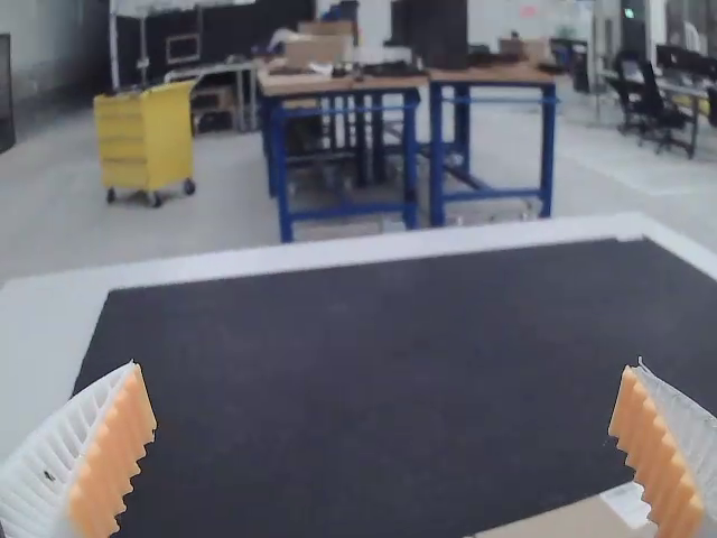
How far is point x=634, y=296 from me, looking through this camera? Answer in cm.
87 centimetres, roughly.
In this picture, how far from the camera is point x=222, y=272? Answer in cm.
Looks like 100 centimetres.
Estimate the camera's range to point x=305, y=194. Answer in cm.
Close to 431 centimetres.
